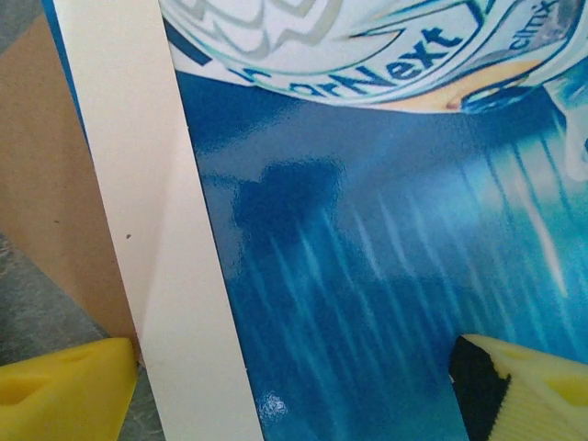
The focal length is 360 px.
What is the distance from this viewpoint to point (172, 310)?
0.306 ft

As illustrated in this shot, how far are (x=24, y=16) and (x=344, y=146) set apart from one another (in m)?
0.087

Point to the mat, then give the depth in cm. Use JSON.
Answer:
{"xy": [156, 230], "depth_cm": 9.2}

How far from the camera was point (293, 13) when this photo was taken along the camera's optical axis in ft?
0.293

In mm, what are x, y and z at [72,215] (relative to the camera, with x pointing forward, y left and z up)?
(92, 56, 2)

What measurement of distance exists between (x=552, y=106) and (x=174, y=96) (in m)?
0.096

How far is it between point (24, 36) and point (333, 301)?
103mm

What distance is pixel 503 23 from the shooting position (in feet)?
0.295

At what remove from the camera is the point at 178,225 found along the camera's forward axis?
0.092m

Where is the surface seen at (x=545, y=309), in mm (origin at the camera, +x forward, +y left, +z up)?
(94, -67, -23)

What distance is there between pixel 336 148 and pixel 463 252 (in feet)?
0.139

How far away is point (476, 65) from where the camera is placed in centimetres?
9.0

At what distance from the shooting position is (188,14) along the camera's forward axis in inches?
3.52

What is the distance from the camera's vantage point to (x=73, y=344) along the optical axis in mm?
95

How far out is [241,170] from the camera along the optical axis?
0.300ft
